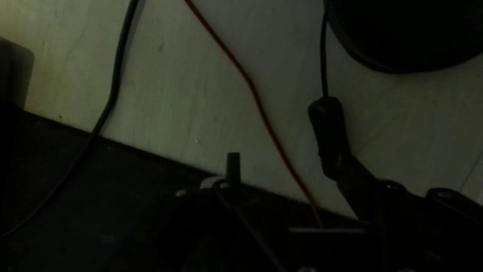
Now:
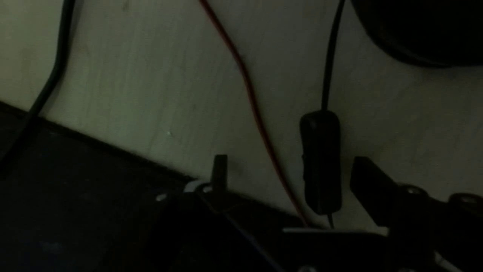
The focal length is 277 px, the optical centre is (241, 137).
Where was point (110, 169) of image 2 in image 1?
[153, 173]
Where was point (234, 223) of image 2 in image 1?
on the gripper
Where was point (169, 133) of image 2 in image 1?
[197, 141]
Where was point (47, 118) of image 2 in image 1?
[104, 136]
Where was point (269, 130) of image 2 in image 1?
[276, 133]
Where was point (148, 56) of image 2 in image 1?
[178, 84]
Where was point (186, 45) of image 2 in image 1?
[206, 72]
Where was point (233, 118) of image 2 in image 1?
[246, 125]
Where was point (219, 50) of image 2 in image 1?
[232, 74]
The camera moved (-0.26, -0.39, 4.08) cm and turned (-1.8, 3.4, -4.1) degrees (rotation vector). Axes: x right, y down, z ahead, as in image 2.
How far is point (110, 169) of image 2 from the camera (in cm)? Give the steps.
In image 1: (153, 173)
Lens distortion: small
With the camera's turn undone = (153, 173) rotated by (1.8, -3.4, 4.1) degrees = (133, 158)
Parallax in x = 133 − 110 = 23 px
Pixels from centre = 133 − 241 = -108 px
Depth = (focal length × move right − pixels from centre × move ahead) / parallax = (277 × (-0.26) − (-108) × 4.08) / 23 = (-72.02 − (-440.64)) / 23 = 368.62 / 23 = 16.0 cm
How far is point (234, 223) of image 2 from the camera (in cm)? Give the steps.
In image 1: it moves with the camera, so can't triangulate
Estimated depth ≈ 9.0 cm
